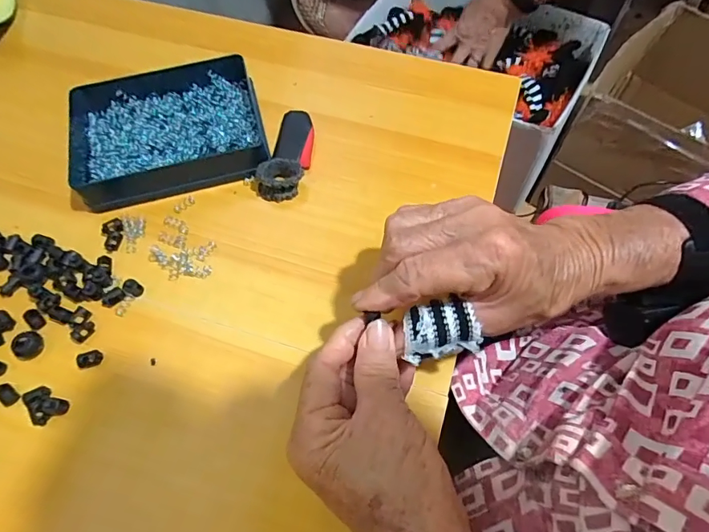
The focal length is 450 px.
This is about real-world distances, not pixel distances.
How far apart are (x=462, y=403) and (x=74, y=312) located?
0.283 m

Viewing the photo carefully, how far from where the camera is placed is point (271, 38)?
17.32 inches

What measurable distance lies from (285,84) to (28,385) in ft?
1.011

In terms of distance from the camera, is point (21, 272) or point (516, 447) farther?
point (21, 272)

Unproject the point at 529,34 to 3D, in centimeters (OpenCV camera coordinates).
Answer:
(31.5, -41.5, 80.2)

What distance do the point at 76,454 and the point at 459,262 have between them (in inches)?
10.17

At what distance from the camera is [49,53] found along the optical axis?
0.447 meters

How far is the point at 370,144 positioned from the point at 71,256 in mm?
245

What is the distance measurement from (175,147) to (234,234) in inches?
3.85

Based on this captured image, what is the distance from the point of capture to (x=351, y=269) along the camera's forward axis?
0.327 meters

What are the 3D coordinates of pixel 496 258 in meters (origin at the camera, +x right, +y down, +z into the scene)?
(0.069, -0.004, 0.217)

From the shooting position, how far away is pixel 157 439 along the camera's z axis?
0.284 m

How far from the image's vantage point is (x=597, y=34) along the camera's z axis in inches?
31.30

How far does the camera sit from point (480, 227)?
0.228m

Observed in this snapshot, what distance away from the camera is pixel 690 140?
0.645 metres

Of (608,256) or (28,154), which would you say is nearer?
(608,256)

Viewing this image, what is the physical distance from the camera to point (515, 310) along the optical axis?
23.8cm

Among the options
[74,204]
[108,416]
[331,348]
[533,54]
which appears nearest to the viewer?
[331,348]

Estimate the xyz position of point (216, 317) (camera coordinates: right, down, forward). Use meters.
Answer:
(-0.097, 0.036, 0.317)

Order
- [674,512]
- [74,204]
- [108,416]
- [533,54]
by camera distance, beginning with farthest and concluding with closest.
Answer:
1. [533,54]
2. [74,204]
3. [108,416]
4. [674,512]

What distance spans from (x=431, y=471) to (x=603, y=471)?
88 millimetres

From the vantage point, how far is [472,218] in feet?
0.764

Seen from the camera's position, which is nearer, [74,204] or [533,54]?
[74,204]
